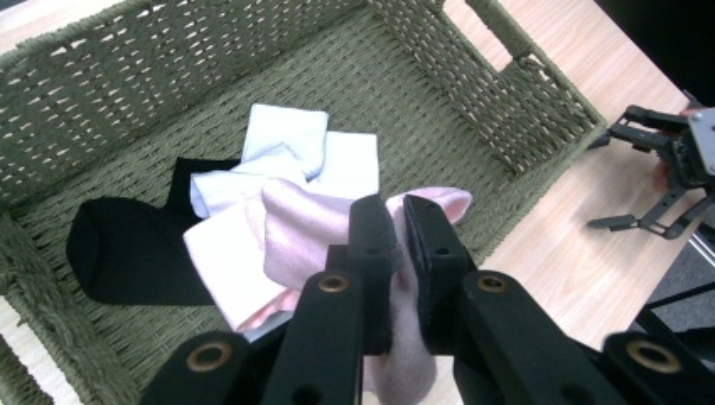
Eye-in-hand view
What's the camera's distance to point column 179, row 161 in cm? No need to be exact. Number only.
30
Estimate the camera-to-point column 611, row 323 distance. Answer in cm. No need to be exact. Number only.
37
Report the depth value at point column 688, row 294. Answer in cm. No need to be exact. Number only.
64
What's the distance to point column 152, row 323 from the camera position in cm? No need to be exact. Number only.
28
